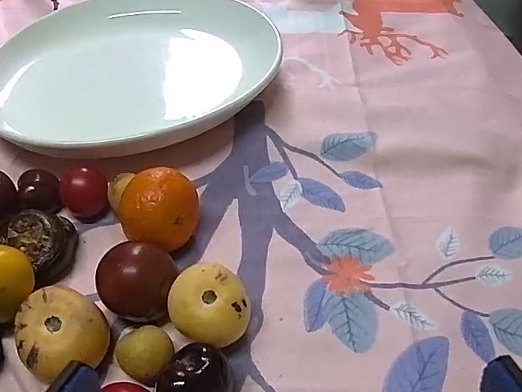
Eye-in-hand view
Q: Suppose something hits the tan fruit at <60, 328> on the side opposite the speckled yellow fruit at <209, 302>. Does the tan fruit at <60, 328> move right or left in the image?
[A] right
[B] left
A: A
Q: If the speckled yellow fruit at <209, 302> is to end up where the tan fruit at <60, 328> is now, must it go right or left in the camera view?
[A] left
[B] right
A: A
